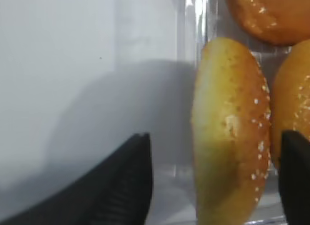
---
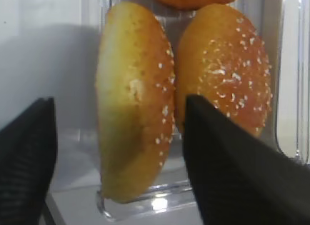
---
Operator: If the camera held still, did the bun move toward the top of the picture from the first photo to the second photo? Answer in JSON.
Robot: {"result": "yes"}
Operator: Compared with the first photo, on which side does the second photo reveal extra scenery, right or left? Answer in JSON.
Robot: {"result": "right"}
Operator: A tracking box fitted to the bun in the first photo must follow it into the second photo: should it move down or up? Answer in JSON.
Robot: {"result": "up"}
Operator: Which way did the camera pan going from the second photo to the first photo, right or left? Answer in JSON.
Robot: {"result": "left"}
